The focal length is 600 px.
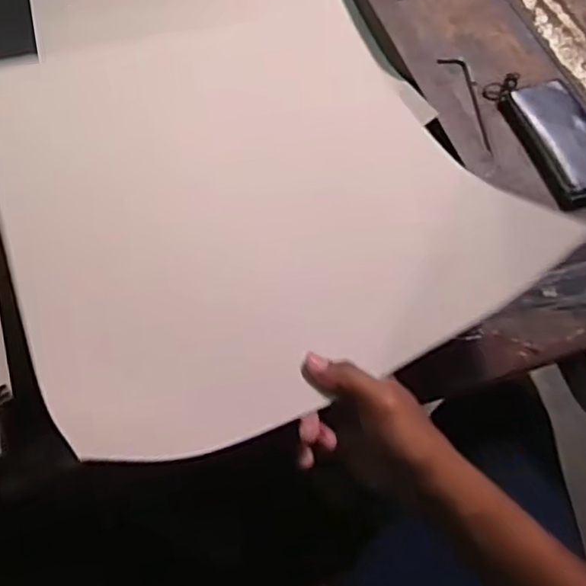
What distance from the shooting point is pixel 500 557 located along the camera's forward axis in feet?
1.54

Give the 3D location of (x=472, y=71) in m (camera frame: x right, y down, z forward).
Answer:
(0.234, -0.298, 0.775)

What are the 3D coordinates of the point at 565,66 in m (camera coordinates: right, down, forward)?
(0.357, -0.309, 0.796)

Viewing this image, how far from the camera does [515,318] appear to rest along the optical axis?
0.66m

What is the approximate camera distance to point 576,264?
68.5 centimetres

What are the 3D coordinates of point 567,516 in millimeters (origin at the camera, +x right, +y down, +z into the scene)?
(276, 209, 753)

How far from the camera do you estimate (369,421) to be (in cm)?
47.6

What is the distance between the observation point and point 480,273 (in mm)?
548

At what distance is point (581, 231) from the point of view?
1.688 ft

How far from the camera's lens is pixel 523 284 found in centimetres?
52.1

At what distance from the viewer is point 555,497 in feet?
2.45

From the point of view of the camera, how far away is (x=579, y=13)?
187.9 centimetres
